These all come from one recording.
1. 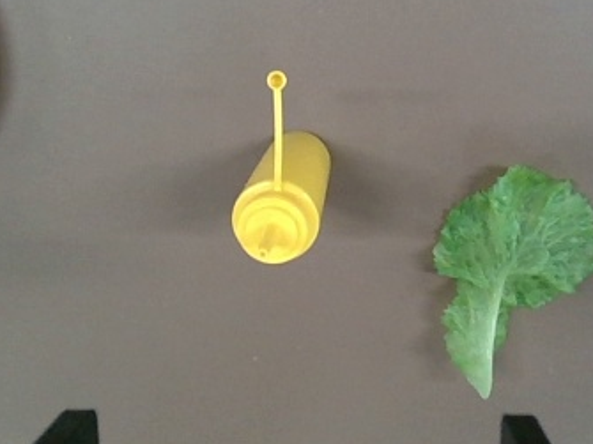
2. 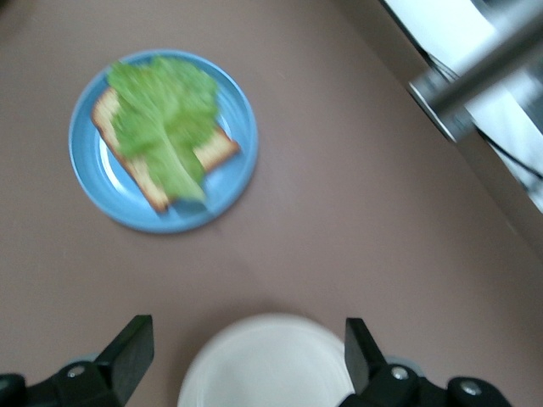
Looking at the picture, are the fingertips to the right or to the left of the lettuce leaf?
right
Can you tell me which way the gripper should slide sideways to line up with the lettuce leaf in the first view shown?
right
